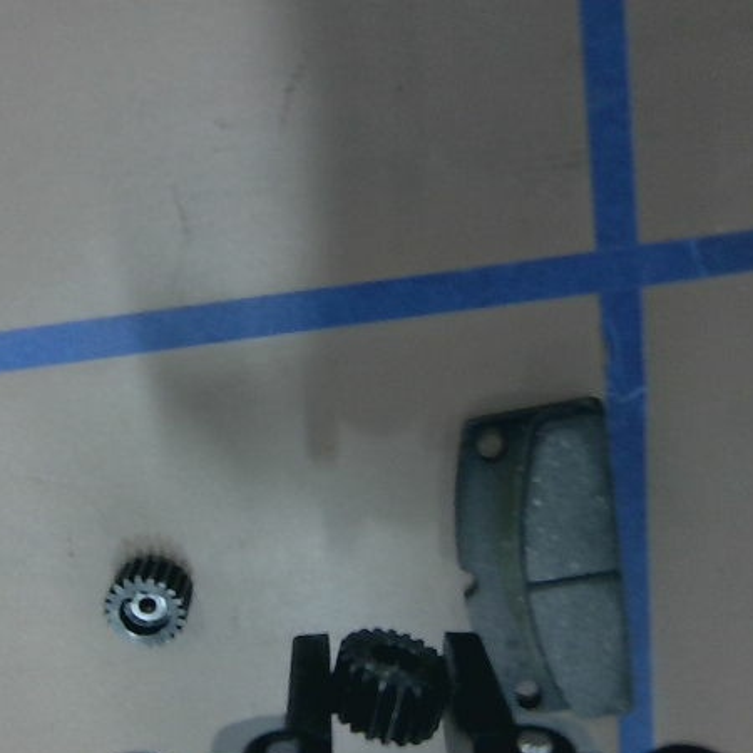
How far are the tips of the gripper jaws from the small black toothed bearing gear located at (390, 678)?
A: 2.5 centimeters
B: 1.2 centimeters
A
